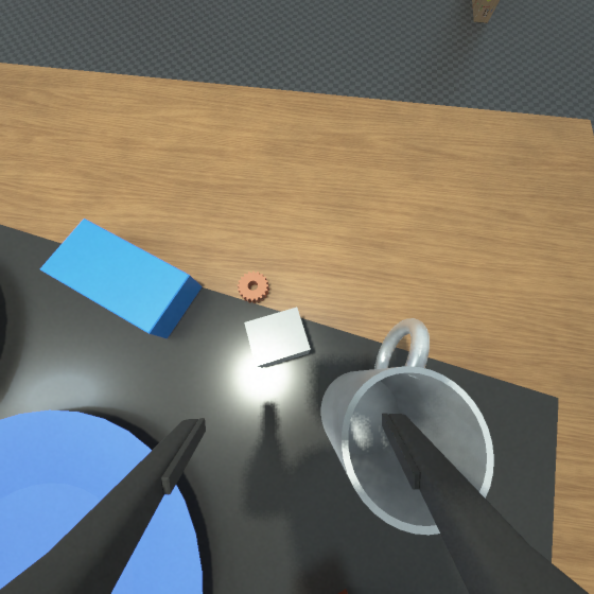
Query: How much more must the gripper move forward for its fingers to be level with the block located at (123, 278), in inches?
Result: 5.0 inches forward.
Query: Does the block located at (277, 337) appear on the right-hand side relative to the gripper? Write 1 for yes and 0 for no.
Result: 0
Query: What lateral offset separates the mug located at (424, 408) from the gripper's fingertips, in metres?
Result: That's 0.084 metres right.
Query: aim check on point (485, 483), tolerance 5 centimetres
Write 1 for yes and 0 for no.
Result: 0
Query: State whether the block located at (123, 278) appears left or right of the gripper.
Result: Left!
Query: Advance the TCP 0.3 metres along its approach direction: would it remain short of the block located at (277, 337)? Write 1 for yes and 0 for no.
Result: 0
